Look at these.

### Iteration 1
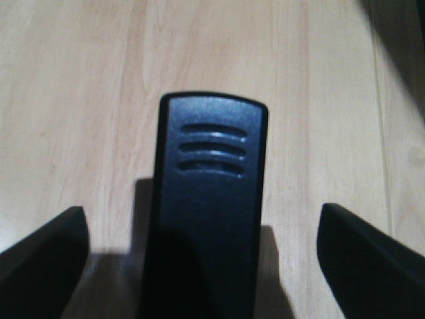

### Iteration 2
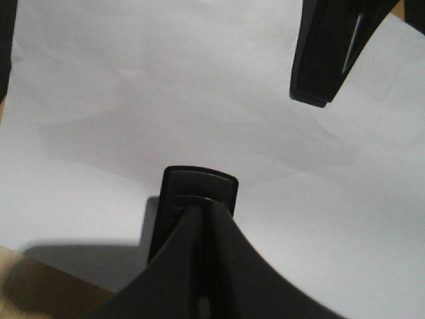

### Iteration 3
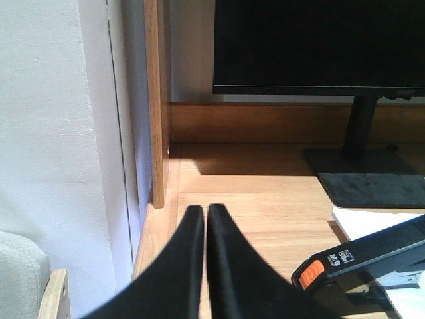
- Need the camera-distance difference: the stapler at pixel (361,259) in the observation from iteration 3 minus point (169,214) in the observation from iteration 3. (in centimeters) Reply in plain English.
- About -14.9 cm.
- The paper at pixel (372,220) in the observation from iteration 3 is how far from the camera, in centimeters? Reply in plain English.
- It's about 43.8 cm away.
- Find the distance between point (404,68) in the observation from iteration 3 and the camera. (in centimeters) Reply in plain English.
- About 44.0 cm from the camera.
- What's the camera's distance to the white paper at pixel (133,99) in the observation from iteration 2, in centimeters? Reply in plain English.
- The white paper at pixel (133,99) in the observation from iteration 2 sits about 21.5 cm away.
